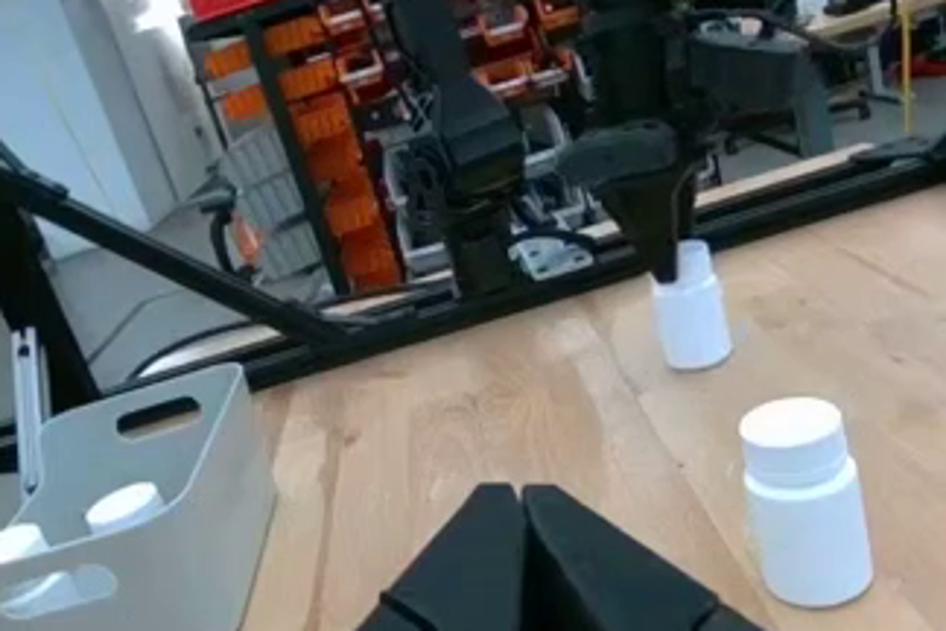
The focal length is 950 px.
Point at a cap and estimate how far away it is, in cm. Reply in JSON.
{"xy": [795, 439], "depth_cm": 33.8}
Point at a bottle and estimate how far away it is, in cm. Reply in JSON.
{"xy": [807, 515], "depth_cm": 34.4}
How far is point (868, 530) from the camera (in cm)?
39.3
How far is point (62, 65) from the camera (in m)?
5.359
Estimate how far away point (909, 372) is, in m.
0.496
